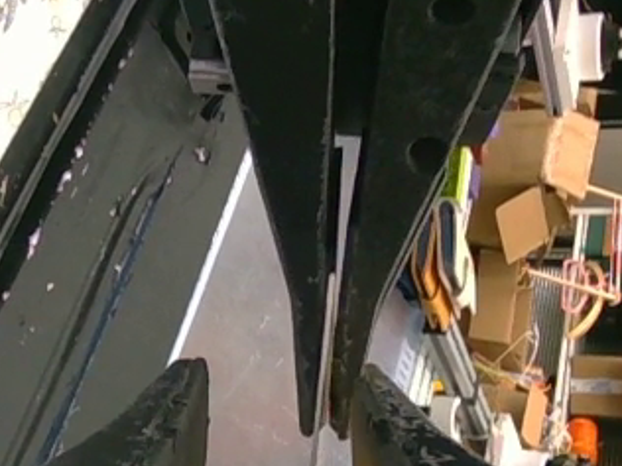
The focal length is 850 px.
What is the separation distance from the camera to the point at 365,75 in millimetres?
163

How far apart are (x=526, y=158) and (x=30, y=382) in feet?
10.194

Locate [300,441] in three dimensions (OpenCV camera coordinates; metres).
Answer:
(-0.008, 0.152, 0.611)

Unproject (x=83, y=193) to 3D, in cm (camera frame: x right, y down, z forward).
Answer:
(-10.7, -1.8, 39.6)

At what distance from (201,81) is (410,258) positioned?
1.181 ft

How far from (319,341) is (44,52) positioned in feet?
0.808

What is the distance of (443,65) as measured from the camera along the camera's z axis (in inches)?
5.78

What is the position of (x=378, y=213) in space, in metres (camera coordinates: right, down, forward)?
(0.013, -0.004, 0.170)

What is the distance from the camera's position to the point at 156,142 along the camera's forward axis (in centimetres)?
44.7

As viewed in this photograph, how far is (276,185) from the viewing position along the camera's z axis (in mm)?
167

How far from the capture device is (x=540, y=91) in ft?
5.116

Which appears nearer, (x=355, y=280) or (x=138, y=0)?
(x=355, y=280)

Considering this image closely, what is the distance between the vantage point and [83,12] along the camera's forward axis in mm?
399

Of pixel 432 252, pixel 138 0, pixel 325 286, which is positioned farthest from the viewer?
pixel 432 252

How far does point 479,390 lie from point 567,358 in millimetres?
2685

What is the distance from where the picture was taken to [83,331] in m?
0.395

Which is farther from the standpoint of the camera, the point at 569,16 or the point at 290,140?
the point at 569,16

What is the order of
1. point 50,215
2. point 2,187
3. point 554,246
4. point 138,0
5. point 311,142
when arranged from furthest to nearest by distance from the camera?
point 554,246
point 138,0
point 50,215
point 2,187
point 311,142

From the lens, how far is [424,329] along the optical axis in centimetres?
86.9

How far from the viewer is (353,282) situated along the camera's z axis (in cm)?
17.9

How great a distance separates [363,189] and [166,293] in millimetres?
304

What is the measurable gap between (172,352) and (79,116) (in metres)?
0.138

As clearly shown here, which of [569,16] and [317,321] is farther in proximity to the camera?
[569,16]
